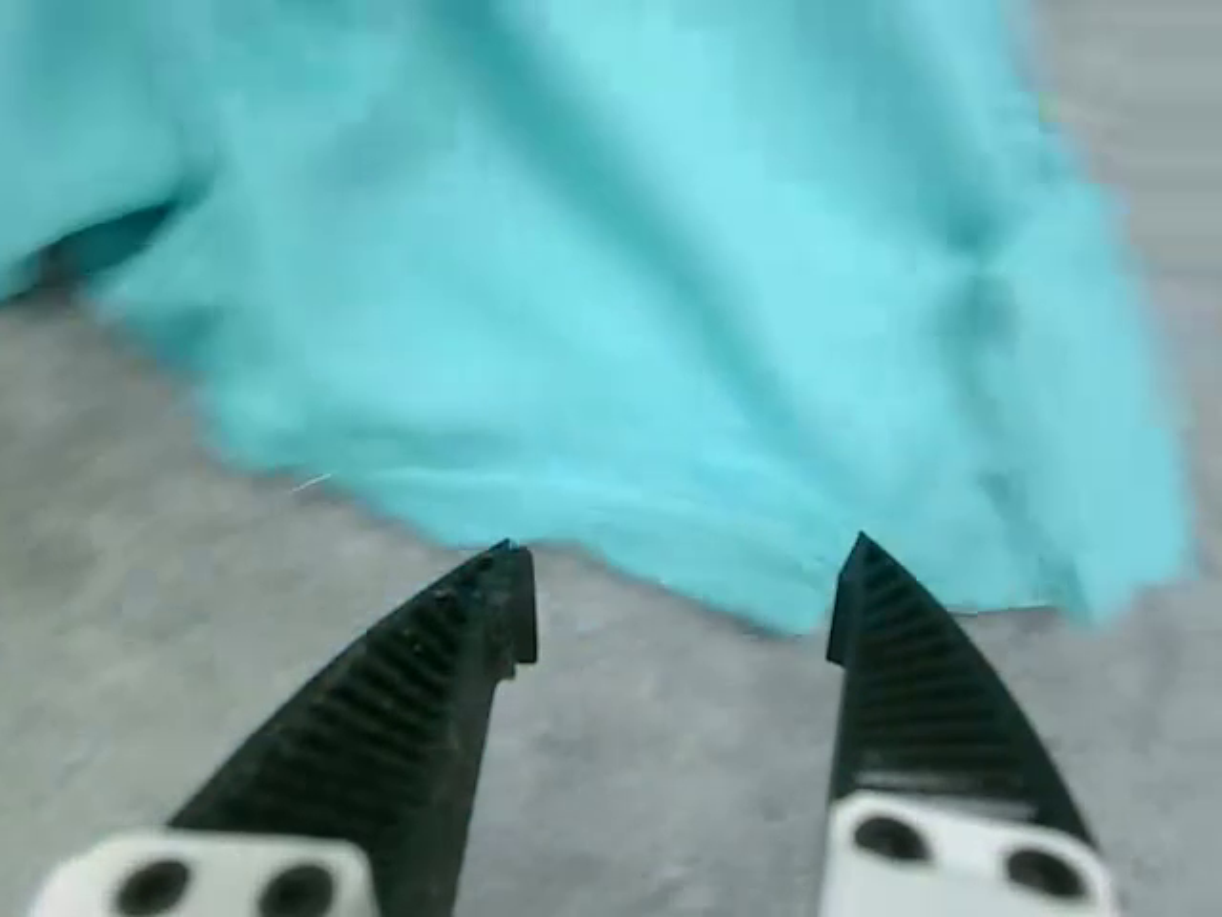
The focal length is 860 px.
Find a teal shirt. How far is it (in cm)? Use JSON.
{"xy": [631, 287], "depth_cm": 21.4}
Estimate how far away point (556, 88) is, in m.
0.20
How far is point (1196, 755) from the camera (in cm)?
28.4
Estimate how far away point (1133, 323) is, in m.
0.24
